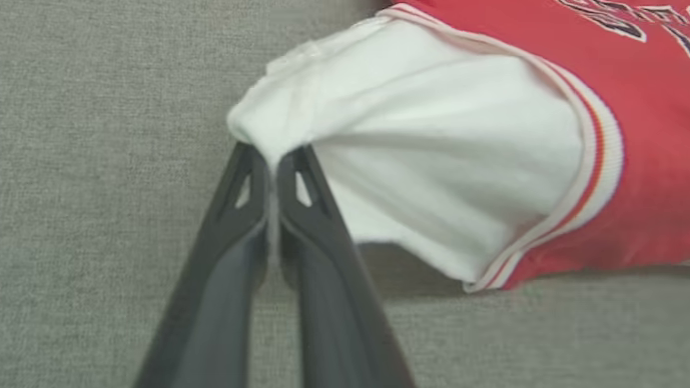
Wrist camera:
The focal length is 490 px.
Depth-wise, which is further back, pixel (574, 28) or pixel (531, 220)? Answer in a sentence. In this photo, of pixel (574, 28) and pixel (531, 220), the more distant one is pixel (574, 28).
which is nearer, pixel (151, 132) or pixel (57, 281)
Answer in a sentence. Of pixel (151, 132) and pixel (57, 281), the camera is closer to pixel (57, 281).
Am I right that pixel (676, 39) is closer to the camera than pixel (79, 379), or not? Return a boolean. false
